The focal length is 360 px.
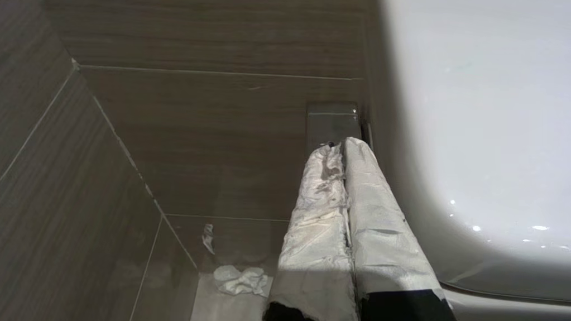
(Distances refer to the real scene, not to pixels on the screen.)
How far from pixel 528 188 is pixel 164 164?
1.632 ft

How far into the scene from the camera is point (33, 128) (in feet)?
1.121

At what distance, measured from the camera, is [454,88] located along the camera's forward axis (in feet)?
0.432

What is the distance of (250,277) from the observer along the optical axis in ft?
2.647

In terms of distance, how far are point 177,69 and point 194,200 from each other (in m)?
0.266

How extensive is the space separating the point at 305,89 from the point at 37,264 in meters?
0.320

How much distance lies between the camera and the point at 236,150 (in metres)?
0.499

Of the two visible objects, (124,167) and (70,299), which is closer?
(70,299)

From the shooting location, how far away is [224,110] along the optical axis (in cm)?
44.3

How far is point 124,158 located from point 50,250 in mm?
169

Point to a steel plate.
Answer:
[332,124]

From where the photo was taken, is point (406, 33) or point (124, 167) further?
point (124, 167)

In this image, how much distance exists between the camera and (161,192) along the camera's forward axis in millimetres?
596

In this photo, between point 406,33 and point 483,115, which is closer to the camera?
point 483,115

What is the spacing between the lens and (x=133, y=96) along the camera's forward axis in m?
0.437

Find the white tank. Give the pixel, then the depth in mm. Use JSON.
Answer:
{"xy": [516, 106], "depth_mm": 125}

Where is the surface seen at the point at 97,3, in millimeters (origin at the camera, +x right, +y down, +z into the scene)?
(-175, -147, 349)

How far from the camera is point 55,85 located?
0.369m

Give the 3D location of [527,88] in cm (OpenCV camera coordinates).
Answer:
(9.0, -2.7, 12.9)
